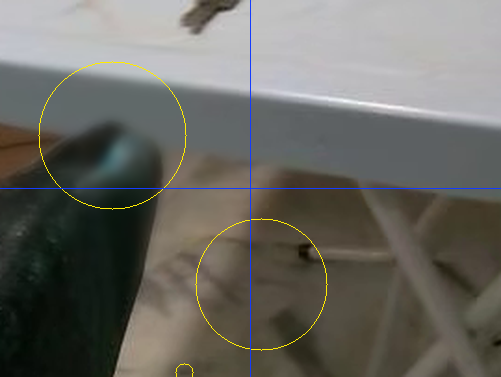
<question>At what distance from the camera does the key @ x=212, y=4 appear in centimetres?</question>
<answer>42 centimetres</answer>
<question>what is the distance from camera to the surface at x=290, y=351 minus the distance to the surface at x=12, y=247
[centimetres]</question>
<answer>104 centimetres</answer>
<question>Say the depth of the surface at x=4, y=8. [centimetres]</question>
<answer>44 centimetres</answer>
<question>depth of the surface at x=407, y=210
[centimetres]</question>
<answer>60 centimetres</answer>
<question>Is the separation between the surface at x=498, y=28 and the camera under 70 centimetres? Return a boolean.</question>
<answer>true</answer>
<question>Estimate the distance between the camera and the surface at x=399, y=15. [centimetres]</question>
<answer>40 centimetres</answer>
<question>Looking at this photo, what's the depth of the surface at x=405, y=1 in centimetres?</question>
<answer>41 centimetres</answer>
